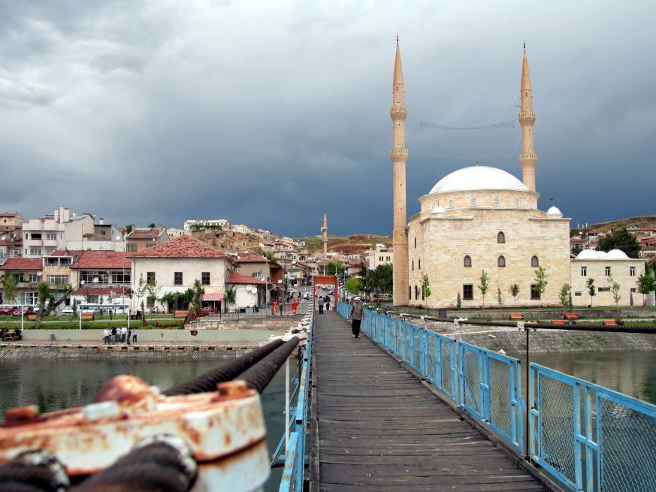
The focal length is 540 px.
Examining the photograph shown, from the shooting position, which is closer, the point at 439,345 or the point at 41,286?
the point at 439,345

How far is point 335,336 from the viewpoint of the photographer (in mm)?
16826

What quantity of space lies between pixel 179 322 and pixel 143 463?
3112cm

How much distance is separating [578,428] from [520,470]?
72cm

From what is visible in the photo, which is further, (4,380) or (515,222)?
(515,222)

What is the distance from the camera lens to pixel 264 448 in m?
1.01

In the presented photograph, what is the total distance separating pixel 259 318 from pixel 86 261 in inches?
596

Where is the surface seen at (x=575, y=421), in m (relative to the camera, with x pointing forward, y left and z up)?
(4.51, -2.09, -1.48)

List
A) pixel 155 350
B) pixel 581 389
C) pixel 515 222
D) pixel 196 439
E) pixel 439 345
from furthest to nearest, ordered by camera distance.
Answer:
1. pixel 515 222
2. pixel 155 350
3. pixel 439 345
4. pixel 581 389
5. pixel 196 439

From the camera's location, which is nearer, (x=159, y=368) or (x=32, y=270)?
(x=159, y=368)

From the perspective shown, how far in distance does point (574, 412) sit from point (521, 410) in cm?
80

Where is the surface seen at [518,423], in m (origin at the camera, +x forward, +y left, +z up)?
(5.43, -1.93, -1.80)

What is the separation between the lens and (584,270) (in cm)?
4244

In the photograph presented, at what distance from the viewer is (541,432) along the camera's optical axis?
16.6ft

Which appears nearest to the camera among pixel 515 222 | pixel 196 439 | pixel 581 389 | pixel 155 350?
pixel 196 439

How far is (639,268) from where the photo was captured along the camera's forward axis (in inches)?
1701

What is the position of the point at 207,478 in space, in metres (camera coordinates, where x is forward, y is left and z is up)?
(0.93, 0.21, -0.40)

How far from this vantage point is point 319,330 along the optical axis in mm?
18973

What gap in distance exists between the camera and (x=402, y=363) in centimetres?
1070

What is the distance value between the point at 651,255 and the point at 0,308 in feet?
229

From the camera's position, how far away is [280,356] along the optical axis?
7.65ft

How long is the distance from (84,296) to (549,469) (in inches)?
1475

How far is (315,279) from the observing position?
35.9m
